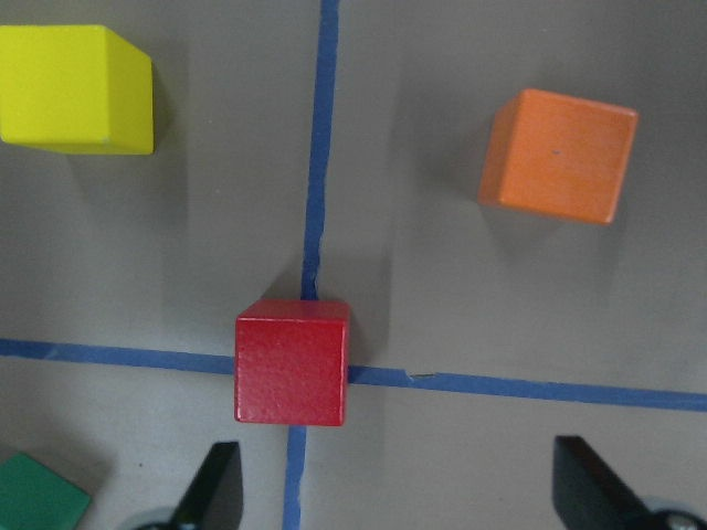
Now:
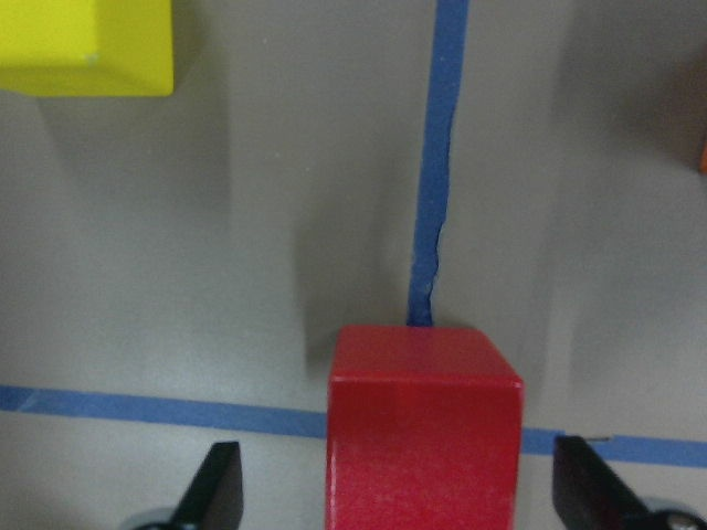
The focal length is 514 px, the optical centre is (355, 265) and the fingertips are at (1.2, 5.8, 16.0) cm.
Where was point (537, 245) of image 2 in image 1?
[381, 248]
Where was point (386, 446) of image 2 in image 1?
[268, 357]
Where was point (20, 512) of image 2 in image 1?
[41, 430]
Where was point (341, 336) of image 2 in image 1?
[255, 303]
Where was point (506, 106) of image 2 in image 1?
[358, 162]
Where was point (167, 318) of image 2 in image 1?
[146, 296]
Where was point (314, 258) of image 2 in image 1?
[240, 257]
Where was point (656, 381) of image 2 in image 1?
[461, 337]
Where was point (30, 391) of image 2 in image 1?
[53, 345]
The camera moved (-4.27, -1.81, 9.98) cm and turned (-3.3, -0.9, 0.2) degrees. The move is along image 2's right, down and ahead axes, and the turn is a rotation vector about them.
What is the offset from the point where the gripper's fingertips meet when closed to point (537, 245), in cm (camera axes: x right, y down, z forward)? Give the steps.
Same point in image 1: (381, 248)
Lens distortion: small
With the camera's turn undone = (381, 248) rotated by (3.3, 0.9, -0.2) degrees = (389, 218)
Shift in x = 389 - 537 = -148 px
Pixels from centre = 389 - 355 = 34 px
Depth = (focal length * move right - pixels from centre * move ahead) / shift = (514 * (-4.27) - 34 * 9.98) / (-148) = (-2194.78 - 339.32) / (-148) = -2534.1 / (-148) = 17.1 cm
Right of the camera = (x - centre x) * depth / focal length = (537 - 355) * 17.1 / 514 = 6.1 cm
Down from the camera = (y - centre y) * depth / focal length = (245 - 265) * 17.1 / 514 = -0.7 cm
Offset = (right, down, depth) - fingertips = (6.1, -0.7, 17.1) - (1.2, 5.8, 16.0) = (4.9, -6.5, 1.1) cm
Between the fingers? no
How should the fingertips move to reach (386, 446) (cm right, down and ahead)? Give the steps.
Same point in image 1: (268, 357)
Lens distortion: small
With the camera's turn undone = (268, 357) rotated by (3.3, 0.9, -0.2) degrees = (277, 327)
Shift in y = 327 - 446 = -119 px
Pixels from centre = 327 - 265 = 62 px
Depth = (focal length * move down - pixels from centre * move ahead) / shift = (514 * (-1.81) - 62 * 9.98) / (-119) = (-930.34 - 618.76) / (-119) = -1549.1 / (-119) = 13.0 cm
Right of the camera = (x - centre x) * depth / focal length = (386 - 355) * 13.0 / 514 = 0.8 cm
Down from the camera = (y - centre y) * depth / focal length = (446 - 265) * 13.0 / 514 = 4.6 cm
Offset = (right, down, depth) - fingertips = (0.8, 4.6, 13.0) - (1.2, 5.8, 16.0) = (-0.4, -1.2, -3.0) cm
Between the fingers? maybe
